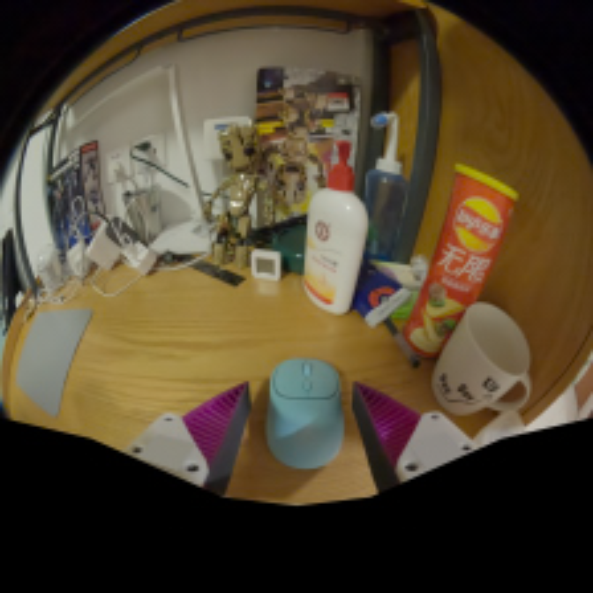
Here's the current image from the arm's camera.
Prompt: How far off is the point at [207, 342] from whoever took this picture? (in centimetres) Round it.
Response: 25 centimetres

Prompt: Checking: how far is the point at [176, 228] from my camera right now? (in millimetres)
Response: 448 millimetres

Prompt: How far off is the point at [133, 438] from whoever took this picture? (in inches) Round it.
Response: 6 inches

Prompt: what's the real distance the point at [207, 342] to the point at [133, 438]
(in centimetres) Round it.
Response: 15 centimetres

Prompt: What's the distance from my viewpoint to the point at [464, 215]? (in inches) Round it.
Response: 6 inches

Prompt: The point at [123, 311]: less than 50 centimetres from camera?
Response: Yes

